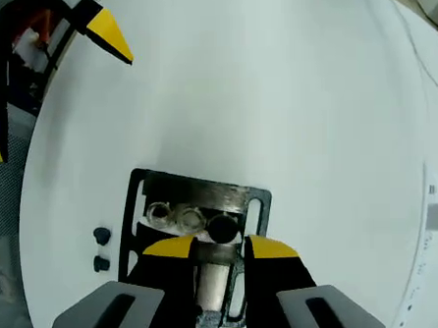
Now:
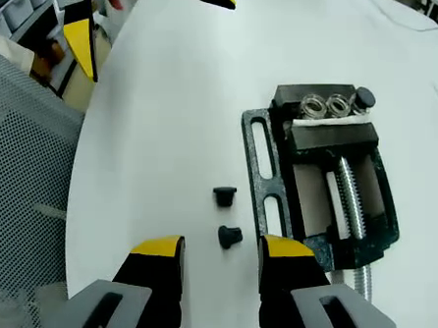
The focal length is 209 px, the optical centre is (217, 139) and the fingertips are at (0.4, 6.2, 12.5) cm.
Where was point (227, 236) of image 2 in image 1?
[96, 266]
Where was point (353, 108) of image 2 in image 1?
[207, 228]
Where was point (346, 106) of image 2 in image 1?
[200, 223]
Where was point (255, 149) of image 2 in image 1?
[133, 208]
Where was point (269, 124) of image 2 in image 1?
[145, 195]
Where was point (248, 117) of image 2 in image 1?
[138, 176]
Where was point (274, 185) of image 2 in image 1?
[136, 242]
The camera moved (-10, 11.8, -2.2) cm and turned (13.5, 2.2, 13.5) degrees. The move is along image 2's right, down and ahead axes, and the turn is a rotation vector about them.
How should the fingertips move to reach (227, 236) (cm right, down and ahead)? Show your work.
Same point in image 1: (96, 266)
Lens distortion: too large to triangulate
Estimated depth: about 14.0 cm
Right of the camera: about 0.7 cm
Down from the camera: about 7.1 cm
From the fingertips = (right, down, depth) - fingertips = (0.7, 7.1, 14.0) - (0.4, 6.2, 12.5) = (0.3, 0.9, 1.5) cm
Between the fingers? maybe
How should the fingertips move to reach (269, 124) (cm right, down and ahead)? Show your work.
Same point in image 1: (145, 195)
Lens distortion: small
Without the rotation = (145, 195) rotated by (-13.5, -2.2, -13.5) degrees = (151, 272)
Shift in y = 272 - 124 = 148 px
Pixels from centre = 272 - 139 = 133 px
Depth = (focal length * move down - pixels from centre * move ahead) / shift = (209 * 11.8 - 133 * (-2.2)) / 148 = (2466.2 - (-292.6)) / 148 = 2758.8 / 148 = 18.6 cm
Right of the camera = (x - centre x) * depth / focal length = (269 - 217) * 18.6 / 209 = 4.6 cm
Down from the camera = (y - centre y) * depth / focal length = (124 - 139) * 18.6 / 209 = -1.3 cm
From the fingertips = (right, down, depth) - fingertips = (4.6, -1.3, 18.6) - (0.4, 6.2, 12.5) = (4.2, -7.5, 6.1) cm
Between the fingers? no
